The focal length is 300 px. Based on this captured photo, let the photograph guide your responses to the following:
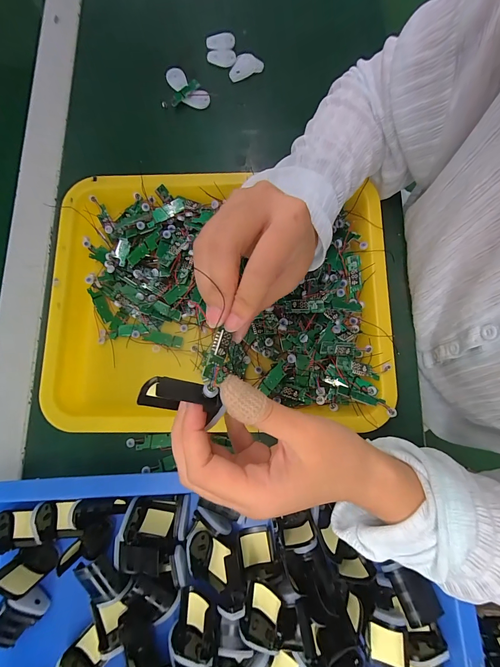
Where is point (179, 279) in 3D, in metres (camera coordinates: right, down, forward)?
(-0.071, -0.054, 0.302)

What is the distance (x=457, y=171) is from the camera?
0.745 feet

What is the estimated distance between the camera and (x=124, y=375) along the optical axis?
30.8cm

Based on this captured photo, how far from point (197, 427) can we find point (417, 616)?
0.812ft

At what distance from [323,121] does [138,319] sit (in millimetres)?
256

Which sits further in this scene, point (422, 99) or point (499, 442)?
point (499, 442)

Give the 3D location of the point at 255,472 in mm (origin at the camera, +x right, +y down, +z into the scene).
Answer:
(3, 71, 155)

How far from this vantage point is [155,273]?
0.311m

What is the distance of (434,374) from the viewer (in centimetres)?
31.3

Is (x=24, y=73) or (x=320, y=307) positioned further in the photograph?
(x=24, y=73)

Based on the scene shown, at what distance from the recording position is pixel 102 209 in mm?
333

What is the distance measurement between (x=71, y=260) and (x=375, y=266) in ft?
1.023

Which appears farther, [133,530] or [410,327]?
[410,327]

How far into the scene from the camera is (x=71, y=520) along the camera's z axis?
25.5cm

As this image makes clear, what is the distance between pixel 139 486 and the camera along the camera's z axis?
0.848ft

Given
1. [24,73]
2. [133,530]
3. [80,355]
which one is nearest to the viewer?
[133,530]

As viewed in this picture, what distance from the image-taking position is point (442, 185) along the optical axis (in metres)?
0.244

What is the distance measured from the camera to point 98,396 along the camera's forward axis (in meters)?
0.297

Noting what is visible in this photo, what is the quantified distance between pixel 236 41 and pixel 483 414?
508 mm

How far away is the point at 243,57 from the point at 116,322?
1.176ft

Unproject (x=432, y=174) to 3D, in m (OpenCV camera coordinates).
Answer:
(0.164, -0.143, 0.270)

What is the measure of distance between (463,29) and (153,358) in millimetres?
342

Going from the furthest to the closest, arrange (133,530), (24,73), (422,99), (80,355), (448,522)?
(24,73) > (80,355) > (133,530) > (422,99) > (448,522)
